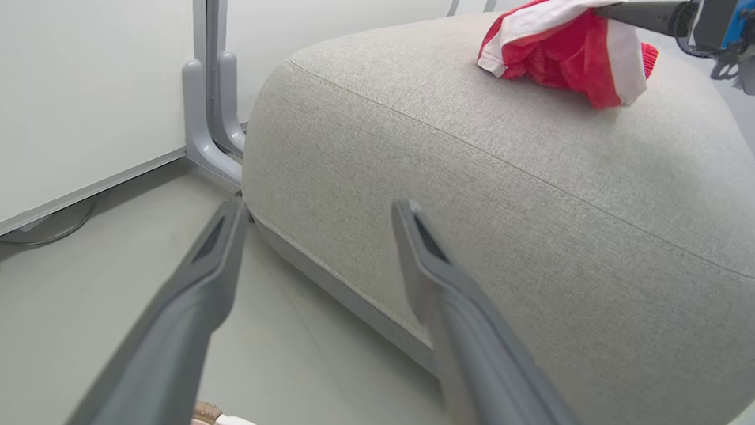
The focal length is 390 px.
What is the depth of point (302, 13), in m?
0.806
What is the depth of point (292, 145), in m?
0.445
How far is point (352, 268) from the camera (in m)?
0.448
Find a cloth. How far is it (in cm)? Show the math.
Pixel: (552, 43)
Edge pixels: (532, 1), (599, 108)
Span in the image = sqrt((599 - 532)^2 + (108 - 1)^2) = 126 px
Real span ≈ 12.1 cm
Distance = focal length * real span / span in the image = 390 * 12.1 / 126 = 37.5 cm
